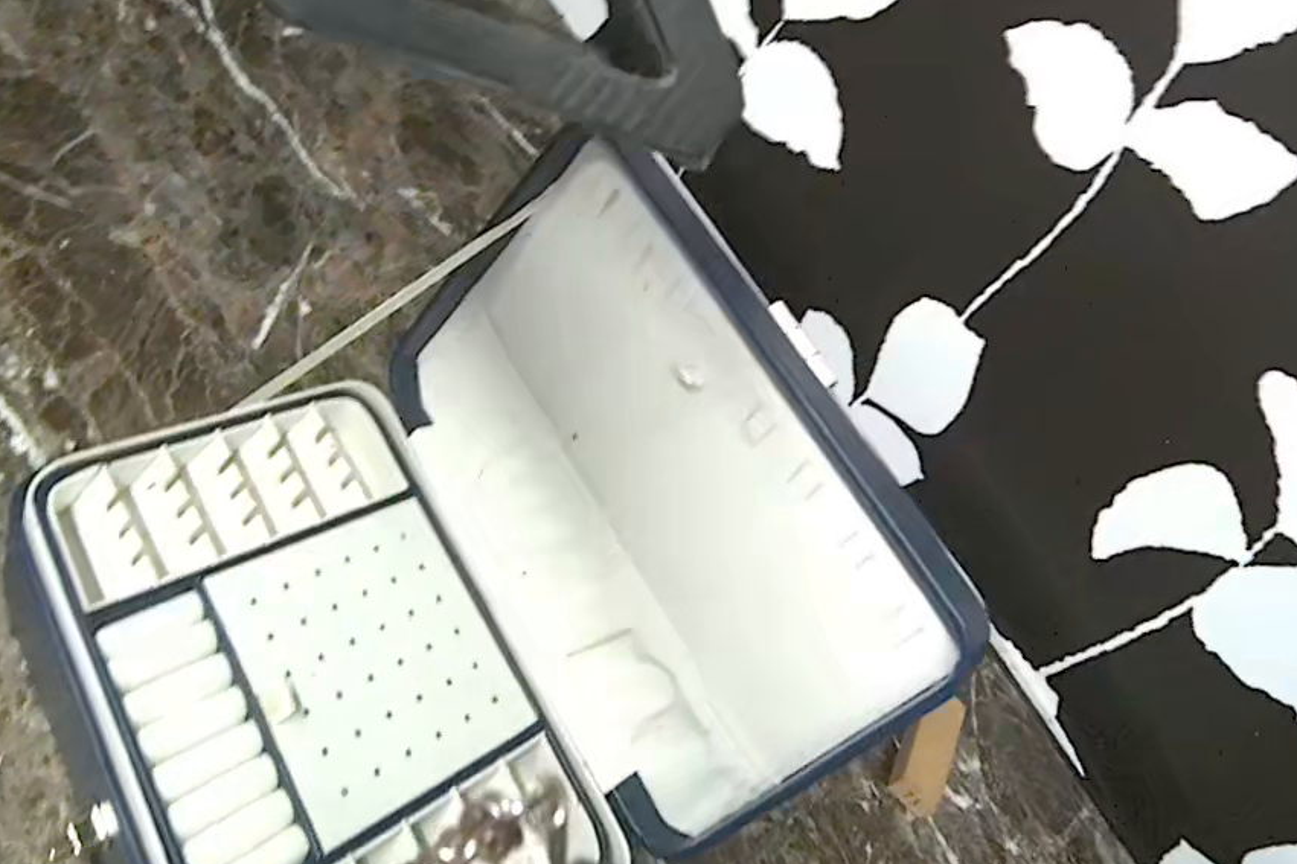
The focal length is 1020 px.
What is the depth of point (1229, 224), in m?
0.540
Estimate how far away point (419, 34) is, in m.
0.152
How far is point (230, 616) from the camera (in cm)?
38.4
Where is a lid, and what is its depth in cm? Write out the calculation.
Position in the image: (735, 607)
Edge pixels: (483, 257), (838, 763)
Span in the image = sqrt((838 - 483)^2 + (763 - 257)^2) = 618 px
Real span ≈ 23.4 cm
Depth = focal length * real span / span in the image = 1020 * 23.4 / 618 = 38.6 cm
